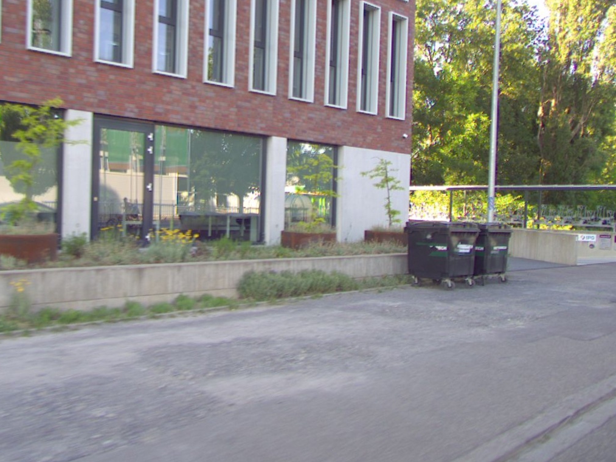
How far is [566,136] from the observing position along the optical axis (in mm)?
58267

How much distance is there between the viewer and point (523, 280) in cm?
1498

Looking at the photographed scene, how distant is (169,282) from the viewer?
8.99 meters

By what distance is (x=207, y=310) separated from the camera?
8.55 metres

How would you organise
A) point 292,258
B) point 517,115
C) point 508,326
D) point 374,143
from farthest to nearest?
1. point 517,115
2. point 374,143
3. point 292,258
4. point 508,326

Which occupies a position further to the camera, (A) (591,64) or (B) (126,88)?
(A) (591,64)

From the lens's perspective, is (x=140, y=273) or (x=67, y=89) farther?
(x=67, y=89)

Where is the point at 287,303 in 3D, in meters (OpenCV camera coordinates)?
(-0.34, 1.10, 9.68)

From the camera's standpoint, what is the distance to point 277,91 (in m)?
14.7

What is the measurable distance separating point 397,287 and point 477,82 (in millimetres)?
45745

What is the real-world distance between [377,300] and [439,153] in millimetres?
43573

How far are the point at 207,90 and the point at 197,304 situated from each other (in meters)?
5.85

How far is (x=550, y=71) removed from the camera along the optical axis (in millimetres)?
62251

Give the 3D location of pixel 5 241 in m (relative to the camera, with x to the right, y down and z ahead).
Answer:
(-4.19, 0.15, 7.83)

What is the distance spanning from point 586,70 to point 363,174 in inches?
1947

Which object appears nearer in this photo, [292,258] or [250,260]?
[250,260]

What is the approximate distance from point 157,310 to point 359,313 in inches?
113

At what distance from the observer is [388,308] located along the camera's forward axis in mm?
9585

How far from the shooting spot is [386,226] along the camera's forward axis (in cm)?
1533

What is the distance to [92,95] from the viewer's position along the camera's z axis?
10996 mm

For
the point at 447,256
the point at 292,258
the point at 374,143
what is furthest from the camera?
the point at 374,143

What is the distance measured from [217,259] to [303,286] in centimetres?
168

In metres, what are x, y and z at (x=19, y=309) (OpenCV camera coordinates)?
(-3.57, 0.96, 7.04)
